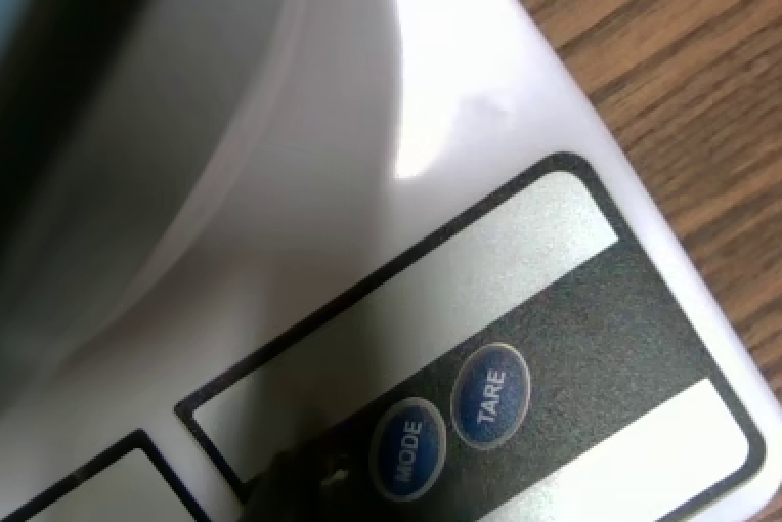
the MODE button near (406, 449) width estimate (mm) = 10
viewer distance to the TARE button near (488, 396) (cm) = 9.6
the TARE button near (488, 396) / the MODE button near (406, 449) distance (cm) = 1.4
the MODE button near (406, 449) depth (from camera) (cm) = 9.6
